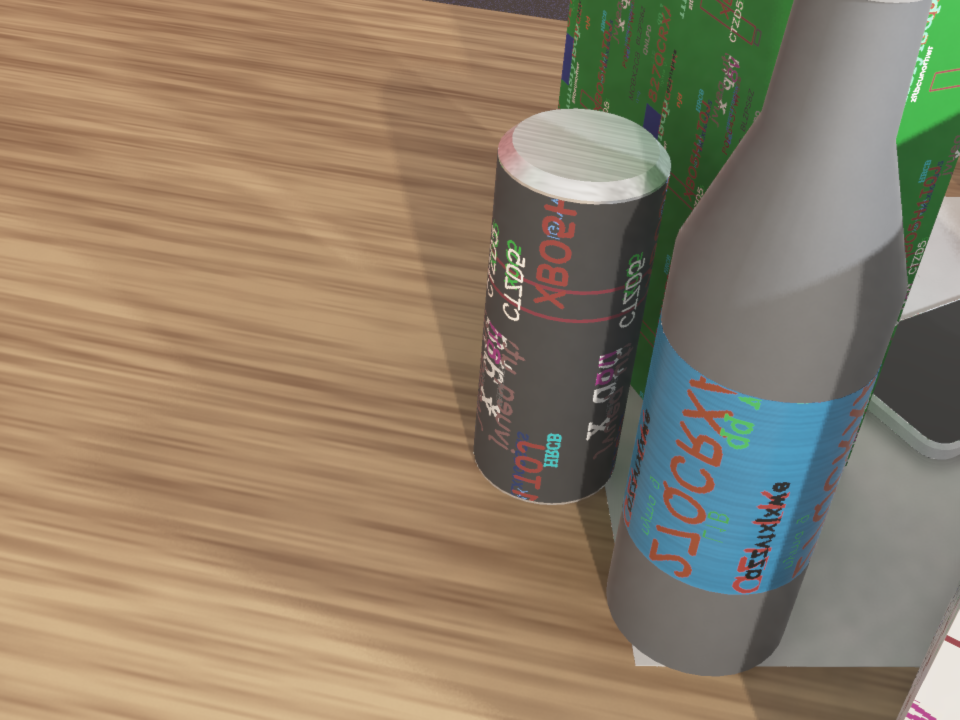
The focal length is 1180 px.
Find the distance between the spot at pixel (491, 160) and the camera. Tell me briefly.
Answer:
Somewhere near 61.3 cm.
What distance separates the can at (565, 299) from the camera? Tell me briefly.
Answer:
I'd say 36.1 cm.
In the actual world, the spot at pixel (491, 160) is how far from the can at (565, 299)? Tell me briefly.
Answer:
Close to 26.7 cm.
What's the distance from my viewpoint to the spot at pixel (747, 512)? Tell me briefly.
Answer:
It's about 32.3 cm away.
I'm wondering how far the spot at pixel (593, 377) is from the spot at pixel (84, 683). Tell me briefly.
Answer:
roughly 18.3 cm
Please report the distance between the lens and the spot at pixel (84, 683). Tell me briefly.
Answer:
Around 35.5 cm.
